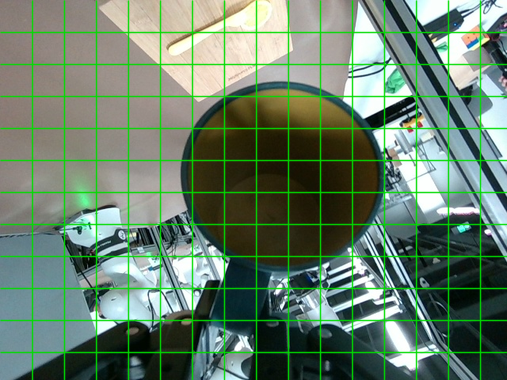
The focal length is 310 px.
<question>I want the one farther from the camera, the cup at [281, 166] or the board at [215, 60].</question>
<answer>The board</answer>
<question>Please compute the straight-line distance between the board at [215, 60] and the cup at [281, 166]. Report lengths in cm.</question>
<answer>47.4 cm</answer>
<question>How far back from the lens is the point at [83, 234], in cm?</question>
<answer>110.4 cm</answer>
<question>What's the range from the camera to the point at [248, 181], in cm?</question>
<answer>19.0 cm</answer>
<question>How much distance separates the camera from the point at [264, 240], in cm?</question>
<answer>18.2 cm</answer>
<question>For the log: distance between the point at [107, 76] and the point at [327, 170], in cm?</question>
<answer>49.6 cm</answer>
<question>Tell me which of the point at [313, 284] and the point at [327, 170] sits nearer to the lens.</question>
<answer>The point at [327, 170]</answer>
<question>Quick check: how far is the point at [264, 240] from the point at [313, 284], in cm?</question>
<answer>84.7 cm</answer>
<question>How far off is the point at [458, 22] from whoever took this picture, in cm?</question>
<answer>89.5 cm</answer>
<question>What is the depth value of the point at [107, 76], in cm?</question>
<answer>51.7 cm</answer>
